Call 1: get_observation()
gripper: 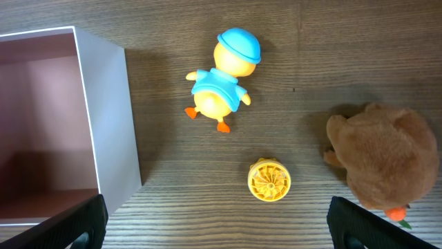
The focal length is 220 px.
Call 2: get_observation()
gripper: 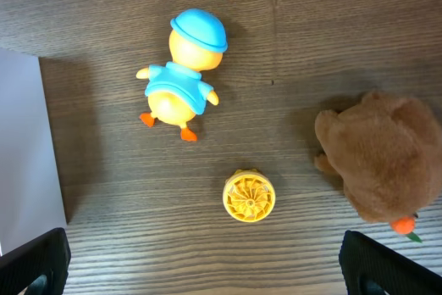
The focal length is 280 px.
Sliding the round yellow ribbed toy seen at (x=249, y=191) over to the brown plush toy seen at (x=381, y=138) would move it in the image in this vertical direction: up.
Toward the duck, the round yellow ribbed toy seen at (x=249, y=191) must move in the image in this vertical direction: up.
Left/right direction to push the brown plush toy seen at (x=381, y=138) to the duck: left.
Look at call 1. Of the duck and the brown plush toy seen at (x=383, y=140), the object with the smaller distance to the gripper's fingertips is the duck.
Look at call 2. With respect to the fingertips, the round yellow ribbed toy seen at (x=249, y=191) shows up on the right side of the frame.
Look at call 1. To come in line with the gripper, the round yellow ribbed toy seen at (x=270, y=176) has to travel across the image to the left.
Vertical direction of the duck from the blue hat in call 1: down
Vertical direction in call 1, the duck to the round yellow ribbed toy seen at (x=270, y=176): down.
